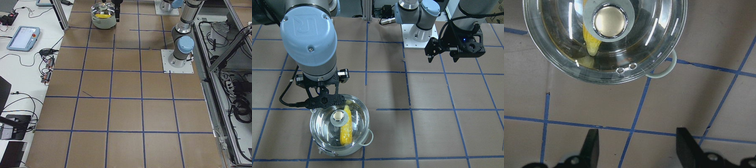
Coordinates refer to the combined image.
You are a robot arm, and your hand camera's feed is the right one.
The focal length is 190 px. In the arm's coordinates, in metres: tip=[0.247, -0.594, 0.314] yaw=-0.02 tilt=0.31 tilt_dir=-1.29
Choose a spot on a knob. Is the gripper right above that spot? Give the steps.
Knob: pixel (610, 21)
Going straight down, the gripper lands at: (617, 52)
Offset right in the image: about -0.015 m
Offset up in the image: about 0.078 m
Image right, in the arm's axes = (cos(yaw), sin(yaw)) = (cos(-0.02), sin(-0.02)) = (1.000, -0.020)
Image up, in the arm's axes = (-sin(yaw), cos(yaw)) = (0.020, 1.000)
Move = offset right * image right + offset up * image up = -0.015 * (1.000, -0.020) + 0.078 * (0.020, 1.000) = (-0.013, 0.078) m
New position = tip + move = (0.247, -0.594) + (-0.013, 0.078) = (0.234, -0.516) m
Distance to move = sqrt((-0.013)^2 + 0.078^2) = 0.079 m
Lined up (within 0.02 m)? 0.079 >= 0.02, so no
